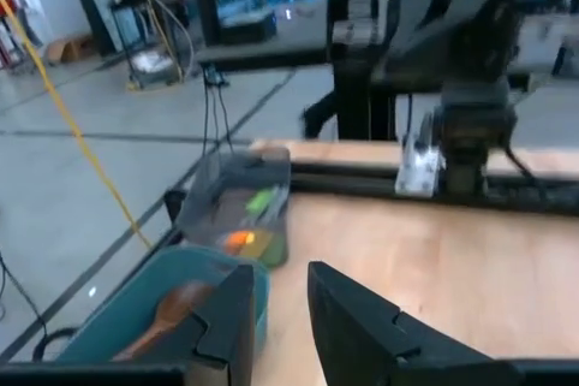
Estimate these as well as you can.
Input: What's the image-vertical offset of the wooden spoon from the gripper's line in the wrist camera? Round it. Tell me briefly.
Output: Go 19 cm down.
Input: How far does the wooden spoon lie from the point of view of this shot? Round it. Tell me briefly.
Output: The depth is 43 cm.
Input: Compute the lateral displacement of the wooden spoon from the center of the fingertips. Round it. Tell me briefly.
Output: 8 cm left.
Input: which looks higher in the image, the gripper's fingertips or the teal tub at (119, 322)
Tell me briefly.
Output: In the image, the gripper's fingertips appear higher than the teal tub at (119, 322).
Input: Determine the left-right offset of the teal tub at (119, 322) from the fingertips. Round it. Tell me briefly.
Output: 14 cm left.
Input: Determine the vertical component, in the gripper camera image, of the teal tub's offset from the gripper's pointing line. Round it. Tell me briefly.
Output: That's 19 cm down, gripper frame.
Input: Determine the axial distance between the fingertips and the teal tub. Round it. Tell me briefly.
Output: The teal tub is 24 cm ahead.
